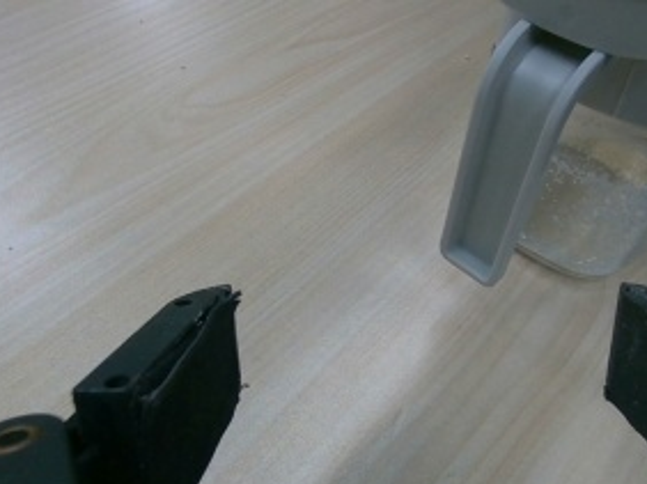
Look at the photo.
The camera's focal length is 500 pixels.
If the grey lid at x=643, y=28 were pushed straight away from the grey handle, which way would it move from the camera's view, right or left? Right.
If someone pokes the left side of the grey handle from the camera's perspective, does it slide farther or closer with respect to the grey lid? Closer.
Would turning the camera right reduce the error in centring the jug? Yes.
